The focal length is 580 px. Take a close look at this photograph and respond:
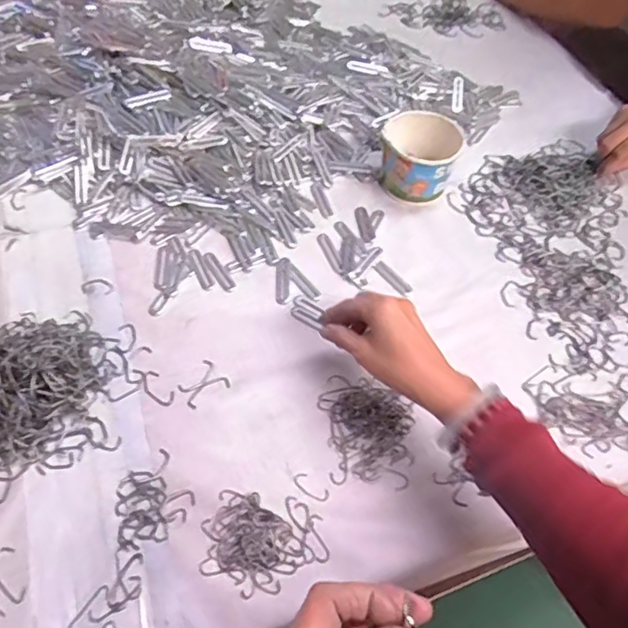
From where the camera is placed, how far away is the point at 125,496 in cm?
47.7

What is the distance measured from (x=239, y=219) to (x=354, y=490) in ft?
1.082

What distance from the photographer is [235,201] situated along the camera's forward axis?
0.668 metres

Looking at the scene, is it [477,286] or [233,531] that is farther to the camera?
[477,286]

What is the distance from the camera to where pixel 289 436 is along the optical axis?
20.30 inches

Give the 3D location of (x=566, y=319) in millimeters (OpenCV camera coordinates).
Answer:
(268, 6, 611)

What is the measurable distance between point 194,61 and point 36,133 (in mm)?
221

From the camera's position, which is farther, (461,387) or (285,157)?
(285,157)

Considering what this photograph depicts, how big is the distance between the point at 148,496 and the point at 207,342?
0.156 meters

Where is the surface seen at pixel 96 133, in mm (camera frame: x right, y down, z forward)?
(-259, -215, 687)

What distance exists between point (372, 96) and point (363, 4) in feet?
0.922

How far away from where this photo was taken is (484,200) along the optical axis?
2.327 ft

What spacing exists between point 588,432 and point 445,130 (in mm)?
381

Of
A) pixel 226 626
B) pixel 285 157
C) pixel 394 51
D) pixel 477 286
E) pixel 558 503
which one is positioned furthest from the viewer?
pixel 394 51

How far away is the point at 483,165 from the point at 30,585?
66.9 cm

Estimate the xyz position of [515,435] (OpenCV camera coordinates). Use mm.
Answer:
(139, 84, 399)

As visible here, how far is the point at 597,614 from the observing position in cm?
37.4

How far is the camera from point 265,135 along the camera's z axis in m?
0.723

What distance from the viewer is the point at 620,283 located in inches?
25.29

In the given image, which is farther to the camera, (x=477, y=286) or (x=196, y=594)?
(x=477, y=286)

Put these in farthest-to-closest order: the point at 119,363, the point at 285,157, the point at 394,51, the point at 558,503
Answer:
1. the point at 394,51
2. the point at 285,157
3. the point at 119,363
4. the point at 558,503

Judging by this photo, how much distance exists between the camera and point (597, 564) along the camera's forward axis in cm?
36.2

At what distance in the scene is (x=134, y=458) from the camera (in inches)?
19.51
